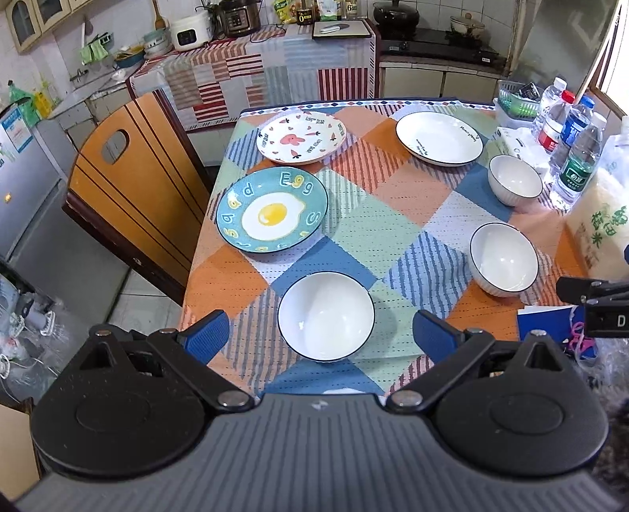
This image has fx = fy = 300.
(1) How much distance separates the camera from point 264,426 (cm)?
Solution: 5.4 cm.
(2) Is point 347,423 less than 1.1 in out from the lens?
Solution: No.
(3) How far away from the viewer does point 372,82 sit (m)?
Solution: 1.286 m.
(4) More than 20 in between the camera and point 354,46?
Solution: Yes.
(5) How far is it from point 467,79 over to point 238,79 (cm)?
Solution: 118.9 cm.
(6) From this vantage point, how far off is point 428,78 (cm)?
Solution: 123.7 cm.
